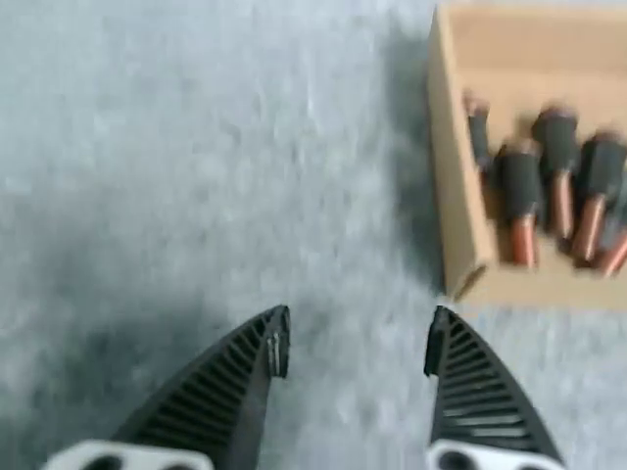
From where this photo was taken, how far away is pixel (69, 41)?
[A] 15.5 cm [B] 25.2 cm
B
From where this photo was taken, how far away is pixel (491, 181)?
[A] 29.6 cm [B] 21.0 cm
B
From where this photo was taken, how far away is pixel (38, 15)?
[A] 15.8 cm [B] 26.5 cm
B
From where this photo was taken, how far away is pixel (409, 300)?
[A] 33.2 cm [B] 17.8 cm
B
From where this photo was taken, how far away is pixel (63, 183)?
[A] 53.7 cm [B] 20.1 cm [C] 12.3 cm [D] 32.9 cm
B
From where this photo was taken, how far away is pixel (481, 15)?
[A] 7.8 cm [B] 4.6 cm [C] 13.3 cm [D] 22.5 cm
D
